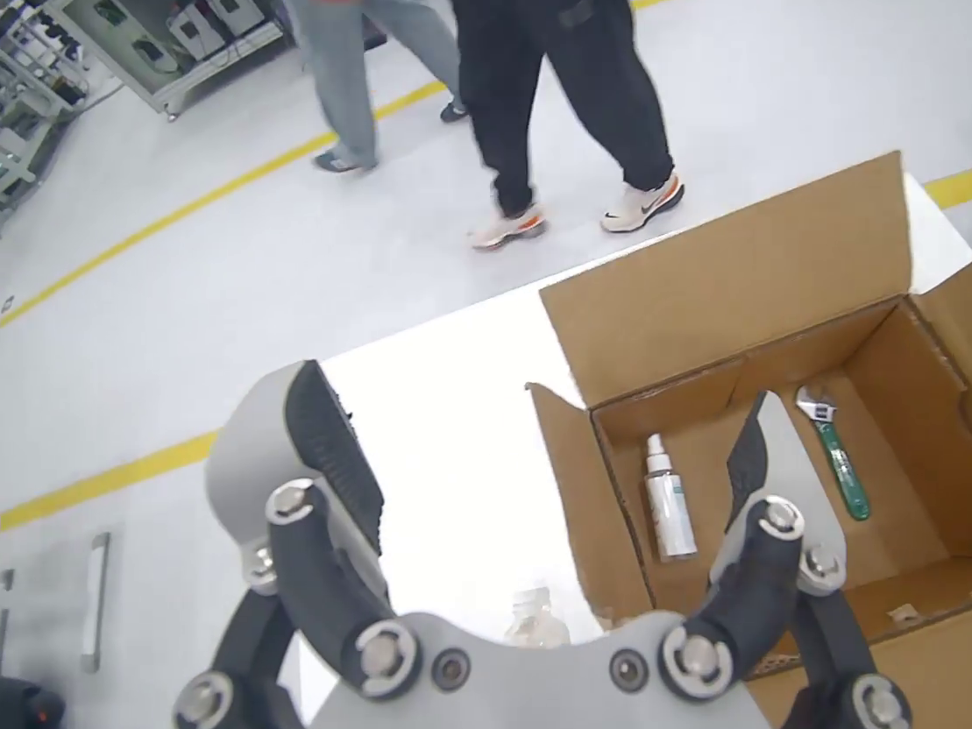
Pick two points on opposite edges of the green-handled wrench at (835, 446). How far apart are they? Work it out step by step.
Real size ≈ 13.8 cm
Opposite edges: (808, 389), (869, 515)
Size in the image = √((869 - 808)² + (515 - 389)²) = 140 px
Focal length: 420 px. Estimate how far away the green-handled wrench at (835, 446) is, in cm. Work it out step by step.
Depth = focal length × real size / size in the image = 420 × 13.8 / 140 = 41.4 cm
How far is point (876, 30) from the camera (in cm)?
131.5
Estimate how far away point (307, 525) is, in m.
0.073
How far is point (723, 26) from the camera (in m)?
1.476
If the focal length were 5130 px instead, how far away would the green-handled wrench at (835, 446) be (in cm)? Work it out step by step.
Depth = focal length × real size / size in the image = 5130 × 13.8 / 140 = 505.7 cm
